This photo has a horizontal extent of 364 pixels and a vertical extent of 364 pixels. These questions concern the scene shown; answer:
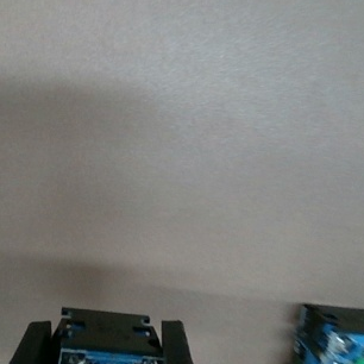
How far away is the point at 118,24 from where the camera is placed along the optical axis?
17.4cm

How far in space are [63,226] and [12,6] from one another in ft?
0.289

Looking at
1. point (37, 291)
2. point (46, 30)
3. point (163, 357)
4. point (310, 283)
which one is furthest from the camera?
point (310, 283)

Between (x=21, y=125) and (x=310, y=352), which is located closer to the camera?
(x=21, y=125)

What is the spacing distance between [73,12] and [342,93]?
11.3 centimetres

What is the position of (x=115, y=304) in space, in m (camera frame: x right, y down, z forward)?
(-0.029, 0.053, 0.198)

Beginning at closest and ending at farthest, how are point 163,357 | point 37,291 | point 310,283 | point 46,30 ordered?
1. point 163,357
2. point 46,30
3. point 37,291
4. point 310,283

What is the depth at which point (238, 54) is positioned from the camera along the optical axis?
18.4 centimetres

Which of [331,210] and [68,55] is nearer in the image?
[68,55]

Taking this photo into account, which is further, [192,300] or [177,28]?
[192,300]

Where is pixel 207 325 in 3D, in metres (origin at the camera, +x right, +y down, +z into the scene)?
(0.011, 0.064, 0.207)

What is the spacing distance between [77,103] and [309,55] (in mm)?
94

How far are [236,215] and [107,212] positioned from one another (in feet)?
0.178

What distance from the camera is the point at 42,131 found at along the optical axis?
0.177 metres

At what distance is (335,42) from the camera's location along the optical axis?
190mm

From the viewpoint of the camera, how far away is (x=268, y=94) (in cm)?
19.0

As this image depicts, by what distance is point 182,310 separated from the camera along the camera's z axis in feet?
0.667

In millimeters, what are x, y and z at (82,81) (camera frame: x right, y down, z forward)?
(-39, -39, 176)

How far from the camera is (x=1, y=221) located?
0.182 metres

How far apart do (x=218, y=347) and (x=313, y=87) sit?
0.120m

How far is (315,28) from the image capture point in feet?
0.614

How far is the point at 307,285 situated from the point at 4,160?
0.463 feet

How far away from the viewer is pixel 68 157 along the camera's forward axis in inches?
7.13
